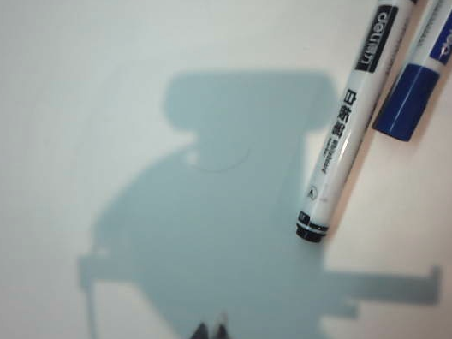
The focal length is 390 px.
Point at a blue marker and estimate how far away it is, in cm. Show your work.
Pixel: (398, 118)
Edge pixels: (413, 45), (447, 62)
Size in the image = √((447 − 413)² + (62 − 45)²) = 38 px
True size ≈ 1.6 cm
Depth = focal length × true size / size in the image = 390 × 1.6 / 38 = 16.4 cm
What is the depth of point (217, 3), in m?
0.190
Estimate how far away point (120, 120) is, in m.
0.208
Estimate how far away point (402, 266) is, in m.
0.190
